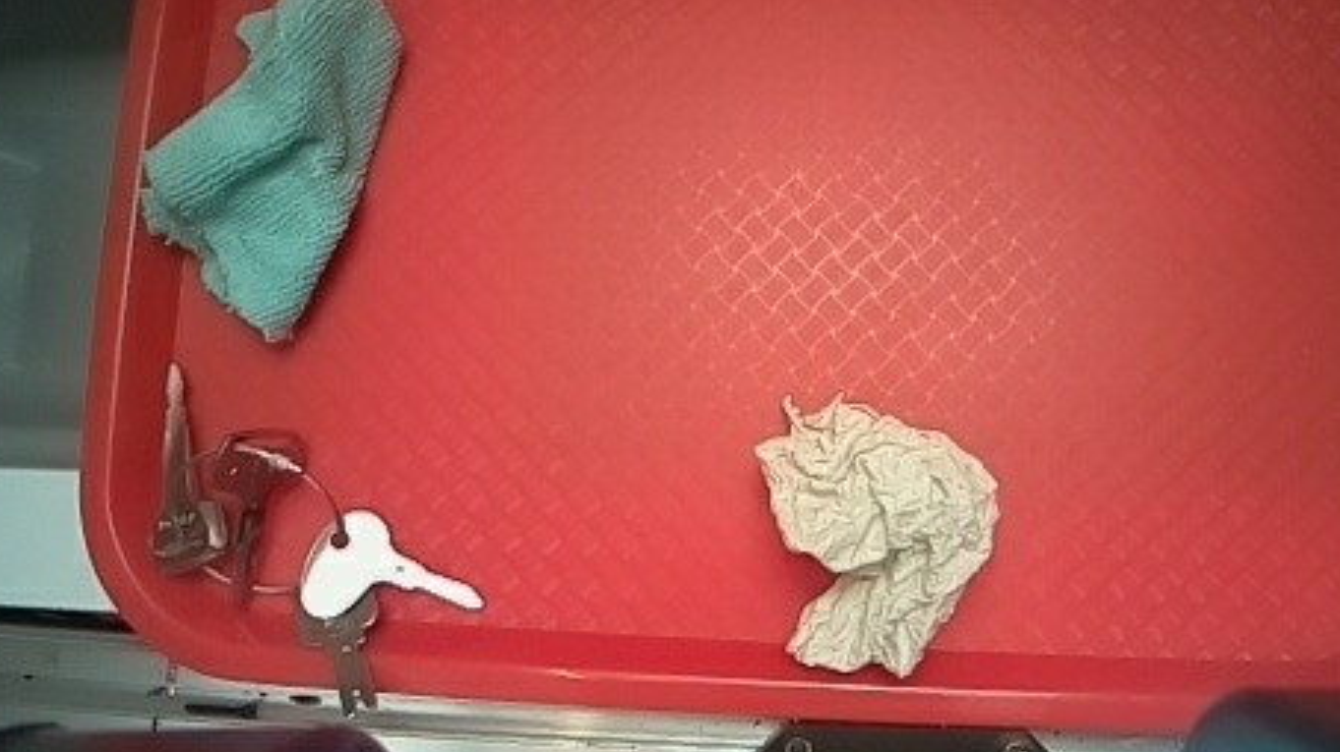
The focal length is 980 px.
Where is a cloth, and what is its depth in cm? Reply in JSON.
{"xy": [284, 143], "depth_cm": 27.1}
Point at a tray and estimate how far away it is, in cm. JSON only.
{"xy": [1190, 157], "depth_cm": 29.8}
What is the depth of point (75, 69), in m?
0.320
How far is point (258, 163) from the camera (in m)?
0.272
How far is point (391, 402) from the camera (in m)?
0.295
